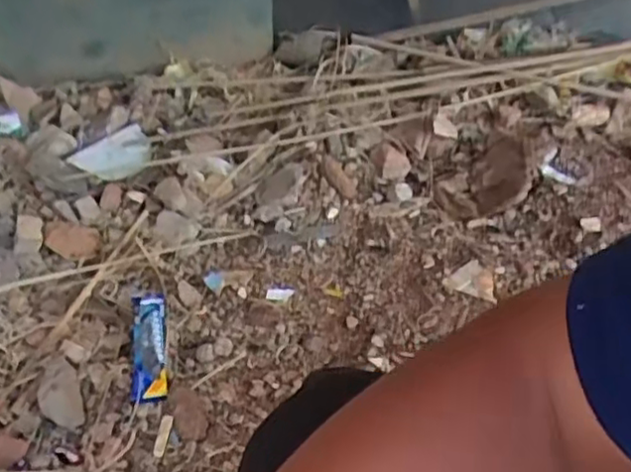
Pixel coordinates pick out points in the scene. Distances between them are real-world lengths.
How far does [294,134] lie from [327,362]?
0.514m

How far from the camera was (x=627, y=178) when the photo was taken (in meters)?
1.129

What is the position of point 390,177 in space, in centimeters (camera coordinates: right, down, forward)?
(13.9, -10.8, 123.7)

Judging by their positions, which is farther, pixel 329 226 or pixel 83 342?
pixel 329 226

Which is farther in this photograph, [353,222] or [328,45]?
[328,45]

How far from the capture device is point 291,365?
0.946m

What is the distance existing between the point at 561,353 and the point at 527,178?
0.879 m

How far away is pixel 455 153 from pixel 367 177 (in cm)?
17.3

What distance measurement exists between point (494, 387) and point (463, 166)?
952mm

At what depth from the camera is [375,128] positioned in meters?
1.290

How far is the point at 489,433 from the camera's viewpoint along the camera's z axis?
0.298m

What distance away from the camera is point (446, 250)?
1082mm

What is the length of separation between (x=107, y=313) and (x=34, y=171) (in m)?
0.428

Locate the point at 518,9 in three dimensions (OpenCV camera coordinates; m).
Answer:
(0.460, -0.515, 1.515)

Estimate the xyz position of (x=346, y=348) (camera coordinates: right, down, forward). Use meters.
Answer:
(0.045, 0.163, 0.968)

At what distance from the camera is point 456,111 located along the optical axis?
1317 millimetres

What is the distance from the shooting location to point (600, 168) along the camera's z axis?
1163 mm

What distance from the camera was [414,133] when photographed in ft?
4.206

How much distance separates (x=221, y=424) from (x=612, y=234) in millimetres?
663

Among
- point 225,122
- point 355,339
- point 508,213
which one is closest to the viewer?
point 355,339

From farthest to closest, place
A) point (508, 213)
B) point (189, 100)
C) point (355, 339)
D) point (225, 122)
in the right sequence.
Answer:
point (189, 100) → point (225, 122) → point (508, 213) → point (355, 339)

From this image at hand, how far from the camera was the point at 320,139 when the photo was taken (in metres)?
1.284

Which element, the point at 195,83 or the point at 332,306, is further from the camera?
the point at 195,83
